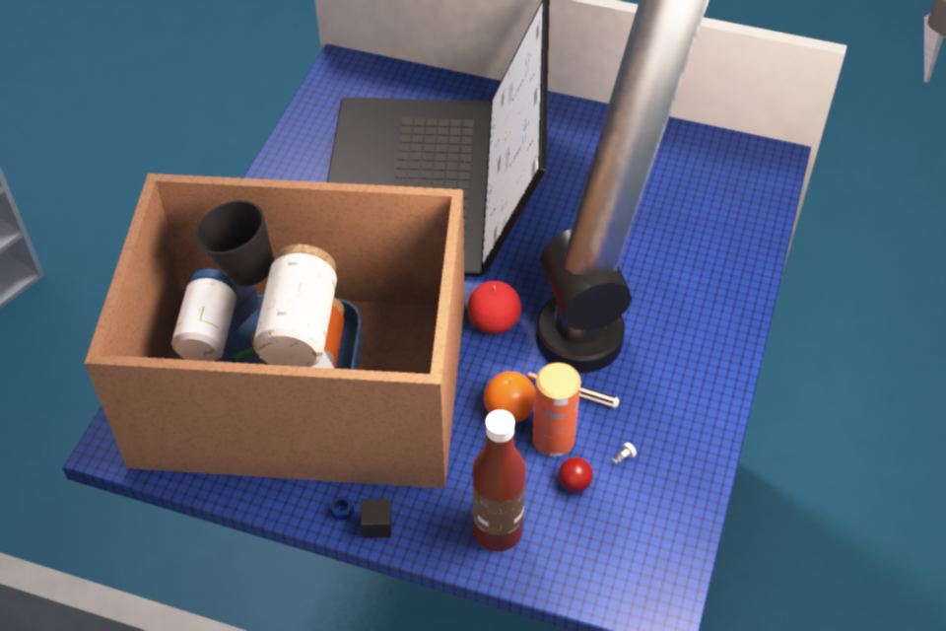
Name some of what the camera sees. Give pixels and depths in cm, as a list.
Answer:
- bottle (499, 486): 140.3 cm
- bolt (625, 453): 158.4 cm

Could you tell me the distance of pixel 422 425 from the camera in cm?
146.4

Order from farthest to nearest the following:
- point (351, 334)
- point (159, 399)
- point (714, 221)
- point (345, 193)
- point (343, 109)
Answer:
point (343, 109) > point (714, 221) > point (351, 334) > point (345, 193) > point (159, 399)

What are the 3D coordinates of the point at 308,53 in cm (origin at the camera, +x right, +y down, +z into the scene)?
(-45.1, -72.0, 349.1)

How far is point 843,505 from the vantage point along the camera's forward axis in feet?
8.497

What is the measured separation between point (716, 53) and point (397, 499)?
823 mm

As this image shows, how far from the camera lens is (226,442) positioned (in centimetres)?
152.4

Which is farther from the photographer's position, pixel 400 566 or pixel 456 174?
pixel 456 174

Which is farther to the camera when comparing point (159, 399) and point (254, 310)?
point (254, 310)

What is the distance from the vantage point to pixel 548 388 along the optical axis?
1.498 meters

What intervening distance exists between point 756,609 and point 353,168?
120.1 centimetres

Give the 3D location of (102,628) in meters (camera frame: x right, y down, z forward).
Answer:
(-0.246, 0.208, 0.844)

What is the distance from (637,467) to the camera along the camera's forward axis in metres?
1.586

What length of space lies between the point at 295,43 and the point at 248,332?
77.56 inches

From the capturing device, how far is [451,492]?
1.565 metres

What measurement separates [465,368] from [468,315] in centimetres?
8.9

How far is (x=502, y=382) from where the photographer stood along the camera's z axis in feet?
5.236

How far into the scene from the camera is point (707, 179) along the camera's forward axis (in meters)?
1.903
